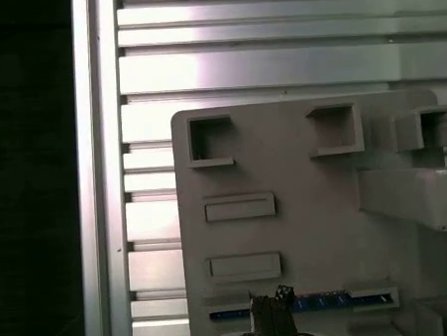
**Question:** Which is closer: the spot at pixel 14,263, the spot at pixel 283,134?
**Answer:** The spot at pixel 283,134

**Question:** How much distance lies between the spot at pixel 159,213 and the spot at pixel 234,94, point to point?
**Answer:** Approx. 0.114 m

**Question:** The grey tray at 307,185 — depth?
**Answer:** Approx. 0.309 m

**Question:** The spot at pixel 234,94 — depth?
**Answer:** Approx. 0.320 m

